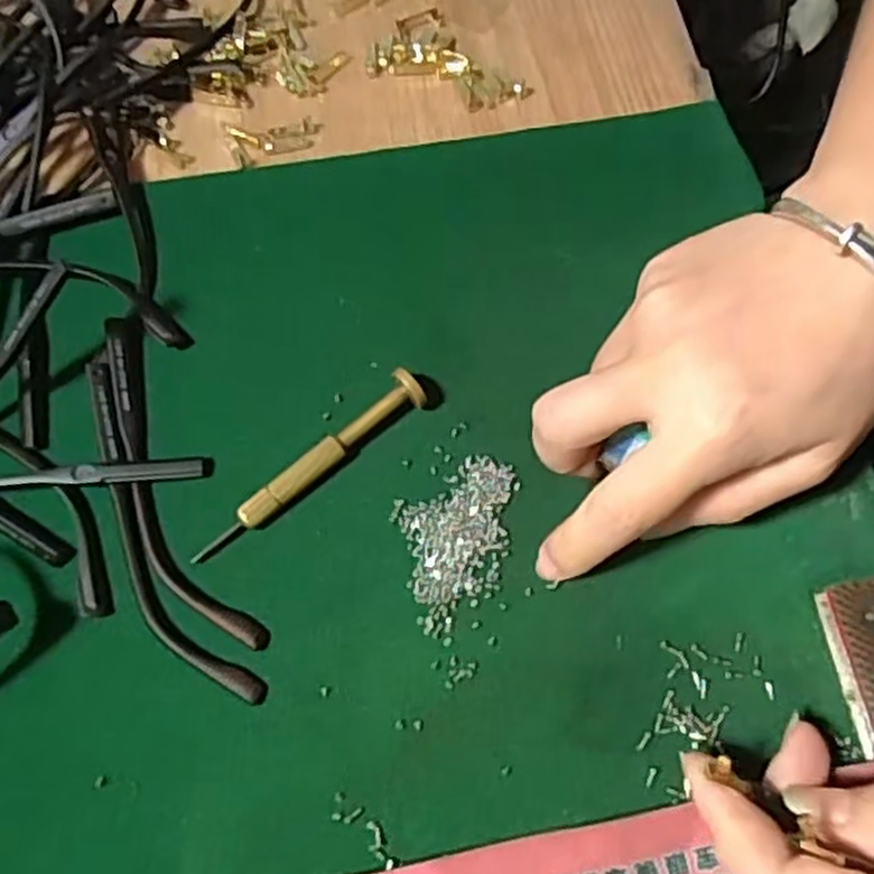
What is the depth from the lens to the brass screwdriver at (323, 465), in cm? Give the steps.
Edges: (195, 564), (414, 375)
Real size parallel to the image plane ≈ 9.8 cm
Size in the image = sqrt((414 - 195)^2 + (564 - 375)^2) = 289 px
Focal length ≈ 810 px
Distance = focal length * real size / size in the image = 810 * 9.8 / 289 = 27.5 cm
